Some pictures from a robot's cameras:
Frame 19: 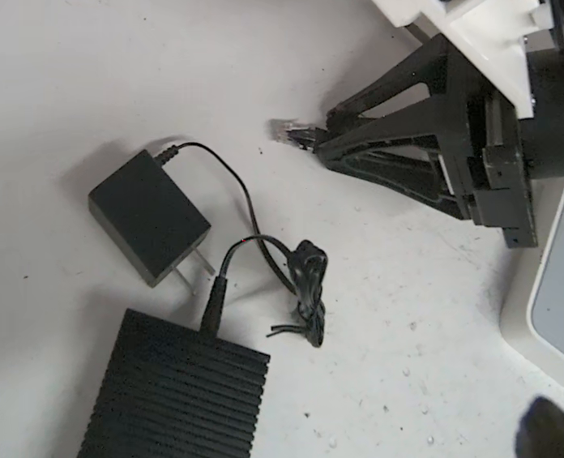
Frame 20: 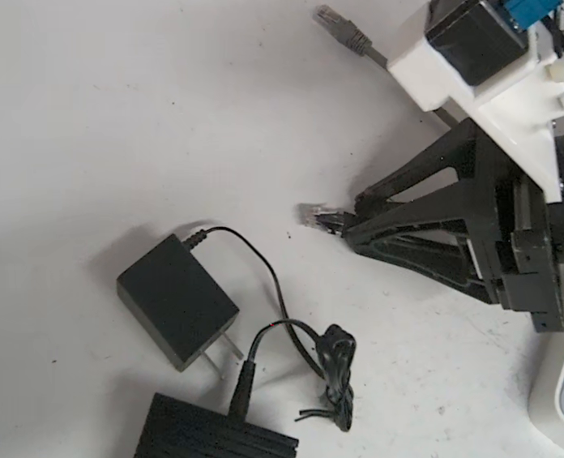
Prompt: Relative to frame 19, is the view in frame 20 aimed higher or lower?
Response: higher

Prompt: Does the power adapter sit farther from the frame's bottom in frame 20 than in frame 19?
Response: no

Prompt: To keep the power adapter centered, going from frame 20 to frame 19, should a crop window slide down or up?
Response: up

